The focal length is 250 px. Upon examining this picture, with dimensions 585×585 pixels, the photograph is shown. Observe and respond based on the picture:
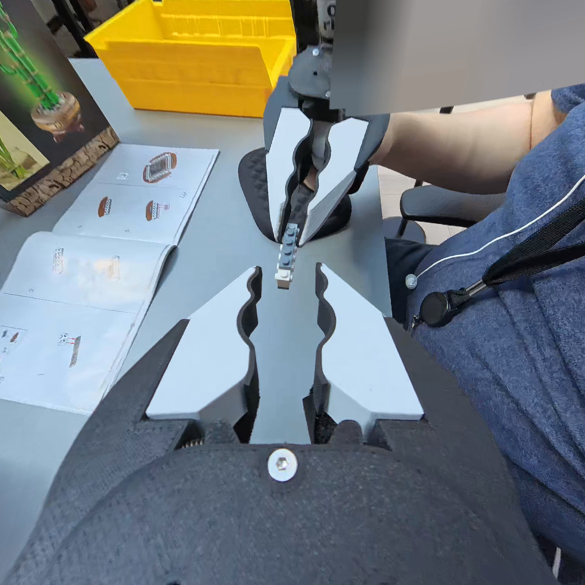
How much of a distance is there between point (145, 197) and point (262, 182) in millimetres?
171

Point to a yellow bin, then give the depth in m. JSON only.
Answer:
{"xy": [198, 72], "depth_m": 0.395}

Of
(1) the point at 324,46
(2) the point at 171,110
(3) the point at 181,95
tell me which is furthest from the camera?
(2) the point at 171,110

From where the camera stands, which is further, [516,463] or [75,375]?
[75,375]

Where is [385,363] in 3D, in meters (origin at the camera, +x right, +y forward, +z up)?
(0.028, 0.076, -0.022)

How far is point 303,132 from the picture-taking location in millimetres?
183

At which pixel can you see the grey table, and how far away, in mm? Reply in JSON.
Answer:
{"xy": [217, 250], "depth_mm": 309}

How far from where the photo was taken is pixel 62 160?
1.171ft

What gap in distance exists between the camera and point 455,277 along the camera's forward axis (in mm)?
255

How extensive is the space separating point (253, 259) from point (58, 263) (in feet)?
0.747

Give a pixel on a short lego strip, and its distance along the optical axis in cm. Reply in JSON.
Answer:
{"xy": [287, 253], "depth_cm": 16.4}

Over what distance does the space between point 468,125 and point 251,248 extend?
297 mm

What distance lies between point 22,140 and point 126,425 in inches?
17.84

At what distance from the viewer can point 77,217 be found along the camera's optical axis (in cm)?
33.9

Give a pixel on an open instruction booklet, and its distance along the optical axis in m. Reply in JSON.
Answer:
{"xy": [97, 266], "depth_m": 0.291}

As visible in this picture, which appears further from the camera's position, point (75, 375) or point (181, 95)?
point (181, 95)

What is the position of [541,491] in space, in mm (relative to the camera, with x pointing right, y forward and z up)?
(186, 190, -149)

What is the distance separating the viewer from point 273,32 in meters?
0.483

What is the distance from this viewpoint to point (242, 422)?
0.712 feet

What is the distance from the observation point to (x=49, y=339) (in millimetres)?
258

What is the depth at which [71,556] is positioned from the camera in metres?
0.040
